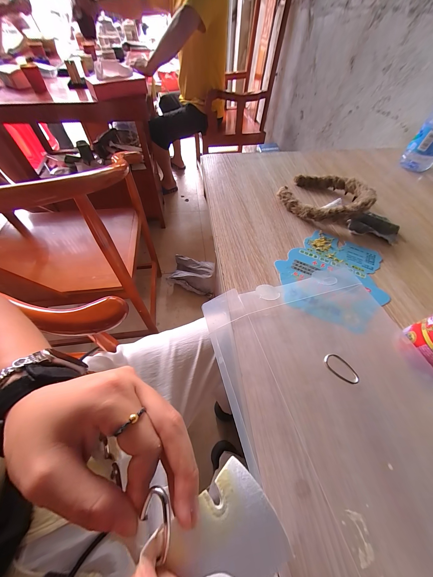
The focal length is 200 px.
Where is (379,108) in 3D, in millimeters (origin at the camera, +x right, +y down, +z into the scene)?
(535, -593, 670)

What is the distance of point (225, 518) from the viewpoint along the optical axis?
0.379ft

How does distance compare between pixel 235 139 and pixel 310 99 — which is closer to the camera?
pixel 310 99

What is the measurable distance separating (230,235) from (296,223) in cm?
13.4

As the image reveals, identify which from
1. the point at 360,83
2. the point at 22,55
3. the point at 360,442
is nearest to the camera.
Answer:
the point at 360,442

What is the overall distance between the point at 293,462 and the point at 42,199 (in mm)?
481

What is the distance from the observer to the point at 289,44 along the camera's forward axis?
120.5cm

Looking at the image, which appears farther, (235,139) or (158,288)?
(235,139)

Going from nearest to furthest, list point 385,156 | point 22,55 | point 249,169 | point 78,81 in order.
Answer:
point 249,169
point 385,156
point 78,81
point 22,55

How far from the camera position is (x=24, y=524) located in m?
0.198

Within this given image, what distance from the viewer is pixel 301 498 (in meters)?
0.177

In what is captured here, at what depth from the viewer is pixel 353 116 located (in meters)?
0.793

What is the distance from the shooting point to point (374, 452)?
0.197 metres

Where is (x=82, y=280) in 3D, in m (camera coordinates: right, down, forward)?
(-0.416, -0.026, 0.636)

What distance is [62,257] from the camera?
0.696 metres

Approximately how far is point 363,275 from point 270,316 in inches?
6.86

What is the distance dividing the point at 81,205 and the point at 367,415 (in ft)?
1.764

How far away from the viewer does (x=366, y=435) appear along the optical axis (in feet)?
0.669

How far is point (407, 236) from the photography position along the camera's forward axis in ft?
1.217

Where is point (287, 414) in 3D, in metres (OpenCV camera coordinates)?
(0.073, 0.131, 0.212)

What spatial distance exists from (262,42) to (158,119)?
942 millimetres

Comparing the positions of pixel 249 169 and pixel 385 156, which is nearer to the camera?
pixel 249 169

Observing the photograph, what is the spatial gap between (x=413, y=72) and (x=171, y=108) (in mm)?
1580
